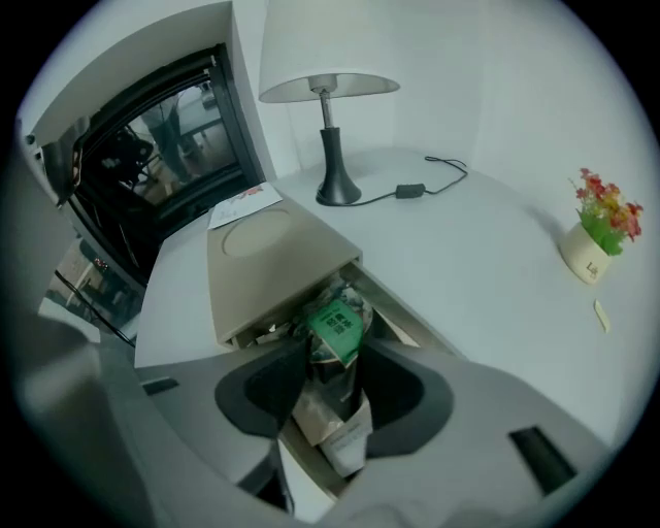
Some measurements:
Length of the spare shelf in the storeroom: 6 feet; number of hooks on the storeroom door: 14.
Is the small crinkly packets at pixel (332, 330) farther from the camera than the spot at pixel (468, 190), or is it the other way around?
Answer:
The spot at pixel (468, 190) is further away.
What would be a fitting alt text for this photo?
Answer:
Gripper reaching for a packet in an open container
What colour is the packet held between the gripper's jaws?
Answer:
The packet is green.
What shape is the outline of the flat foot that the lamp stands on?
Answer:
Round
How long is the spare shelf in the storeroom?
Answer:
The spare shelf in the storeroom is 6 feet long.
